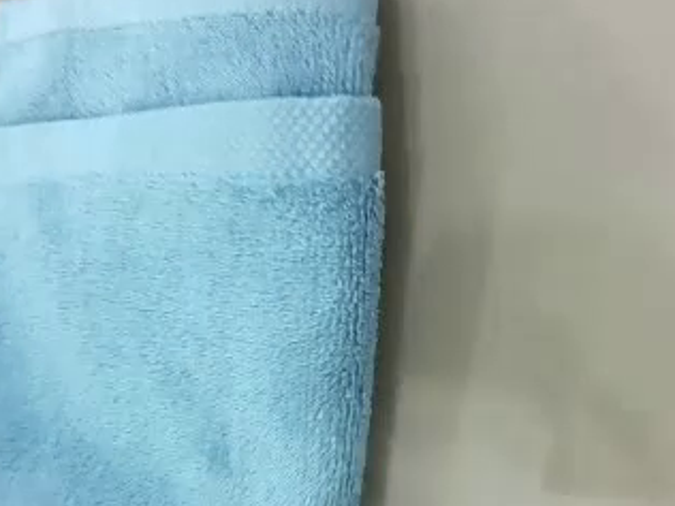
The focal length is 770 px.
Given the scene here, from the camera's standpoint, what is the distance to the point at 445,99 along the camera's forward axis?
0.622ft

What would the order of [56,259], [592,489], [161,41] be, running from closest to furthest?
[592,489] < [161,41] < [56,259]

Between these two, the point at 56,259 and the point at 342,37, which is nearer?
the point at 342,37

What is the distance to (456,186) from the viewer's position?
0.620 ft

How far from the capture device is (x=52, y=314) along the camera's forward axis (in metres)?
0.234

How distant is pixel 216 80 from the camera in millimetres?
198

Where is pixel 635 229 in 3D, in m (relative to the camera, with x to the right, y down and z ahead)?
(0.069, -0.006, 0.169)

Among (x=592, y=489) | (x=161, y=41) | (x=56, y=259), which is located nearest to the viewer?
(x=592, y=489)

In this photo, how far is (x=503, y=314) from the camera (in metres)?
0.183

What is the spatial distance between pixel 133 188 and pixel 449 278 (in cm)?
9.2

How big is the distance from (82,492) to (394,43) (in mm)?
167

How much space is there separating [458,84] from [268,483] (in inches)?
4.51

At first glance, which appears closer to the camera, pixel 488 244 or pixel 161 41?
pixel 488 244

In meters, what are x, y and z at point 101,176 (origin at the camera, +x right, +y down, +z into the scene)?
(-0.069, -0.024, 0.220)

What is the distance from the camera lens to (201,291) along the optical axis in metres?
0.204

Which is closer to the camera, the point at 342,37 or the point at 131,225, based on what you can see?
the point at 342,37

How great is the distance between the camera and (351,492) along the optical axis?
0.632 feet

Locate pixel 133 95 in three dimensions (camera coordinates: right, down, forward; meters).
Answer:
(-0.058, -0.047, 0.215)

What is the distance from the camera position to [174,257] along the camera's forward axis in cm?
20.7

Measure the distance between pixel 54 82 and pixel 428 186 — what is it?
0.127 m

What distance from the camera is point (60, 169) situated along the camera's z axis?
229mm

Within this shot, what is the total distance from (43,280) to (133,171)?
0.054 m

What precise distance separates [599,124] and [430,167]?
0.143 ft
